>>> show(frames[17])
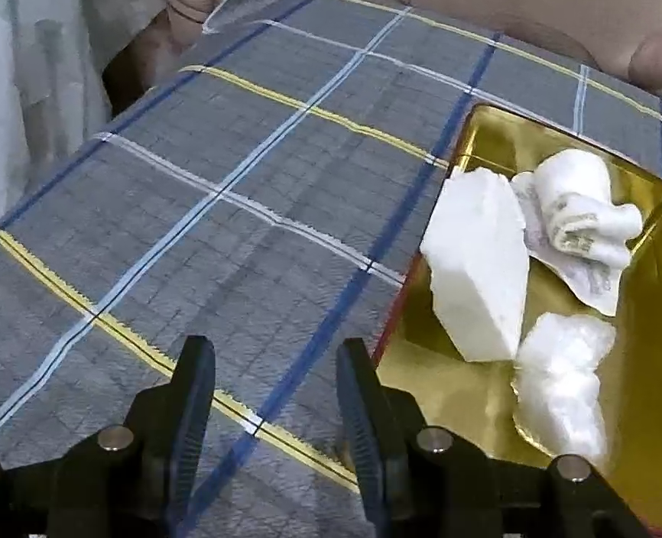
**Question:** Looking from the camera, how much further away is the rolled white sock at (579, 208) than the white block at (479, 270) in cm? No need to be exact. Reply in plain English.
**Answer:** Approximately 5 centimetres.

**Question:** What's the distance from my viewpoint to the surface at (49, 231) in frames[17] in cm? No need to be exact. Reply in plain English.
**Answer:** Approximately 25 centimetres.

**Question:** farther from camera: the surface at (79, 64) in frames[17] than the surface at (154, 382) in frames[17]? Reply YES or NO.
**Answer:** YES

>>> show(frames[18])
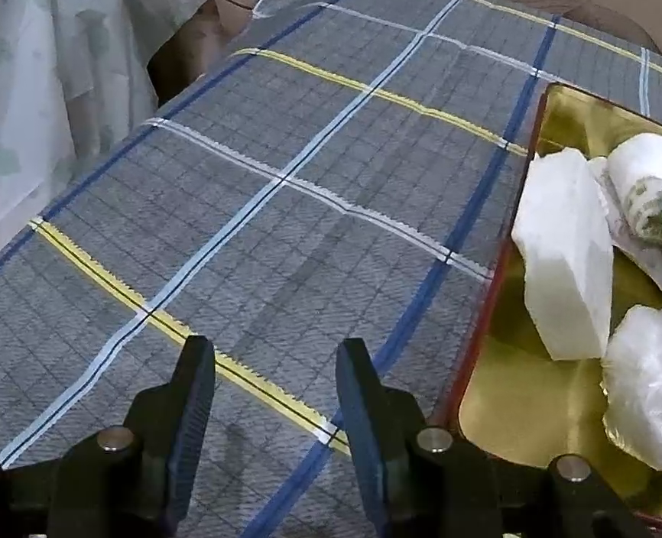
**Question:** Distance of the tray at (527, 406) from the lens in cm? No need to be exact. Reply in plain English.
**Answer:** About 19 centimetres.

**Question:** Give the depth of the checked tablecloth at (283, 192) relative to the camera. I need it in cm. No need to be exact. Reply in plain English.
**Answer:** About 26 centimetres from the camera.

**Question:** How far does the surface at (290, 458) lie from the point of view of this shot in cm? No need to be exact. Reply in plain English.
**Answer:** Around 18 centimetres.

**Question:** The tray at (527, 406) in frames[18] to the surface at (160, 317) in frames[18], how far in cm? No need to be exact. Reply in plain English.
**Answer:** Roughly 17 centimetres in a straight line.

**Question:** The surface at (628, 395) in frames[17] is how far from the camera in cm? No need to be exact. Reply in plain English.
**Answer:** The surface at (628, 395) in frames[17] sits about 23 centimetres away.

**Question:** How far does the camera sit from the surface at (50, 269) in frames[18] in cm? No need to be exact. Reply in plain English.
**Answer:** The surface at (50, 269) in frames[18] sits about 22 centimetres away.

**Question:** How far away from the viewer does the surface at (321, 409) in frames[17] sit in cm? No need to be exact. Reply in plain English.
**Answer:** Around 21 centimetres.

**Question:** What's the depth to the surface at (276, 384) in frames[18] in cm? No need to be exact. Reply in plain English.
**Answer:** It's about 20 centimetres away.

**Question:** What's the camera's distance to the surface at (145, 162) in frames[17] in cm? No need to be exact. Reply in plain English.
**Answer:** The depth is 29 centimetres.

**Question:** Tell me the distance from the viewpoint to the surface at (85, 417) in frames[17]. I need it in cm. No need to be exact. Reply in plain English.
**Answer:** Estimated at 19 centimetres.

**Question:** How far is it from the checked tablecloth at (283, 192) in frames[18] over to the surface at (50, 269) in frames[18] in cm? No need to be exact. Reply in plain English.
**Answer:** Around 14 centimetres.

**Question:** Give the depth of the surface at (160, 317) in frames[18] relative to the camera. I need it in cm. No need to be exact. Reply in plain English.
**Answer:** Its depth is about 21 centimetres.

